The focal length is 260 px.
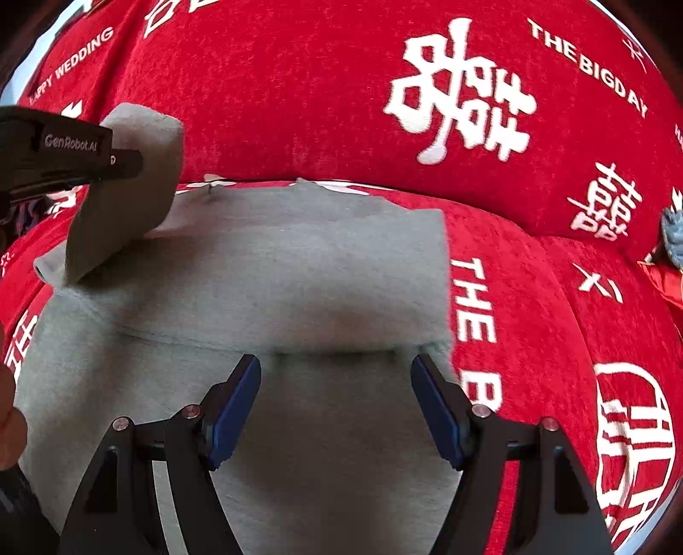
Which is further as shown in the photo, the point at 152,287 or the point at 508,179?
the point at 508,179

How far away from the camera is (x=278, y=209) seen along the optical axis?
0.878ft

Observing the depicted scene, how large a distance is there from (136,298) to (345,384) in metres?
0.18

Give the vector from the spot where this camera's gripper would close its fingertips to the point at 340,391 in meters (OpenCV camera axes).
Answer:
(0.002, 0.019, 0.010)

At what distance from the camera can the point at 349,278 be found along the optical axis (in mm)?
194

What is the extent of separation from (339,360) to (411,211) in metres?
0.17

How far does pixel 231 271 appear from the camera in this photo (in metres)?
0.20

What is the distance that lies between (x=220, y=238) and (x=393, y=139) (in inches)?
8.54

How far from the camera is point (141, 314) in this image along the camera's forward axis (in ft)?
0.55

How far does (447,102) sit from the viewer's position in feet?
0.71

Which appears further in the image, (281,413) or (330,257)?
(330,257)

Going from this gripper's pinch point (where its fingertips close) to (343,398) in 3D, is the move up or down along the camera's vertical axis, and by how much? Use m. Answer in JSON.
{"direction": "down", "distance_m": 0.022}

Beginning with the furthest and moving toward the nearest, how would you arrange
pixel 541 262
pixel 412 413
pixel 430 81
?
pixel 541 262 → pixel 430 81 → pixel 412 413

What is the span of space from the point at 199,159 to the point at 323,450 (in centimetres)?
38.2

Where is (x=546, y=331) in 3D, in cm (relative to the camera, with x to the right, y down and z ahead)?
(19.1, 3.6, 17.8)

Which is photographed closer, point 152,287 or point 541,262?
point 152,287

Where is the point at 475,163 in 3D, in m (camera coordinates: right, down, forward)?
(0.171, -0.155, 0.259)

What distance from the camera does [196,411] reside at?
72 mm

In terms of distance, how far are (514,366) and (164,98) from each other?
498 millimetres

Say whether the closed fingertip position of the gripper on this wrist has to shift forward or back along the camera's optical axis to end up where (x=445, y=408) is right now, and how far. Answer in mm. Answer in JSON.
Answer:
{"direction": "back", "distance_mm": 52}

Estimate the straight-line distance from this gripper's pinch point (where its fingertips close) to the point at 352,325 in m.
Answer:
0.04

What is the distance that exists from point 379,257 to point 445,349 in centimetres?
9.0

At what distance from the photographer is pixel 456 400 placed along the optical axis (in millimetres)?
79

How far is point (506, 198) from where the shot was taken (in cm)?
29.0

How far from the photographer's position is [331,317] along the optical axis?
17.1 centimetres

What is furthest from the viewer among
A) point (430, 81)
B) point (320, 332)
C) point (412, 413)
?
point (430, 81)

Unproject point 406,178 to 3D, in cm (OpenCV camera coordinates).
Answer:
(9.1, -14.4, 30.5)
